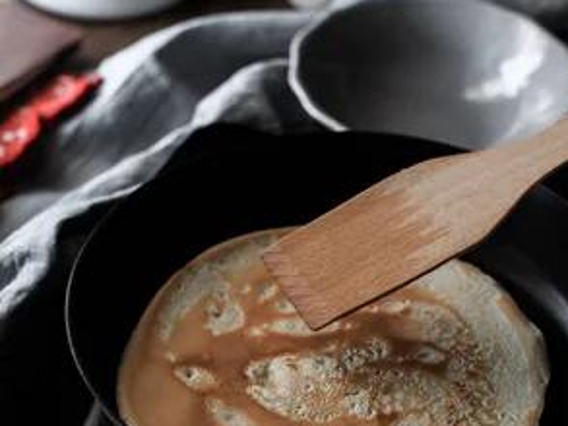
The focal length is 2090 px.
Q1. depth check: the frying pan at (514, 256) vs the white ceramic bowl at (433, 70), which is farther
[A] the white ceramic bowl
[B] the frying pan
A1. A

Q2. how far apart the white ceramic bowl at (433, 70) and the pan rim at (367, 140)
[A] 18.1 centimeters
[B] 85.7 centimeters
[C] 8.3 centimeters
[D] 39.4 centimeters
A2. A

